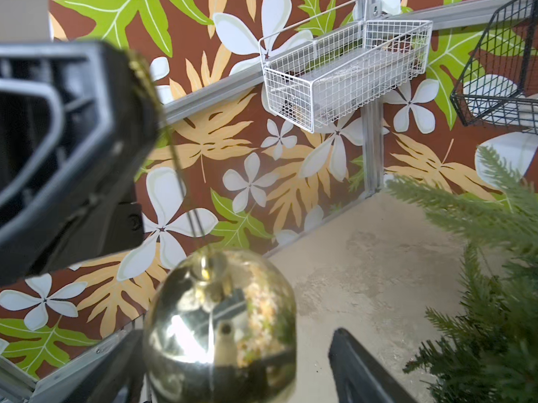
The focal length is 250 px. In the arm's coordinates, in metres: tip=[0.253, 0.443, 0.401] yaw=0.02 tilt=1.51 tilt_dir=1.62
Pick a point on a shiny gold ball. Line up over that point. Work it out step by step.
Shiny gold ball: at (219, 333)
Going straight down, the gripper lands at: (238, 344)
Error right in the image ≈ 0.003 m
Error up in the image ≈ -0.013 m (as if seen from straight overhead; perspective puts the point's pixel above the landing spot)
Image right, in the arm's axes = (cos(yaw), sin(yaw)) = (cos(0.02), sin(0.02)) = (1.000, 0.020)
Image up, in the arm's axes = (-sin(yaw), cos(yaw)) = (-0.020, 1.000)
Move = error right × image right + error up × image up = 0.003 × (1.000, 0.020) + (-0.013) × (-0.020, 1.000) = (0.003, -0.013) m
Goal = tip + move = (0.253, 0.443) + (0.003, -0.013) = (0.256, 0.430) m
Length of the move = √(0.003² + (-0.013)²) = 0.013 m
Lined up already (within 0.02 m)? 0.013 < 0.02, so yes
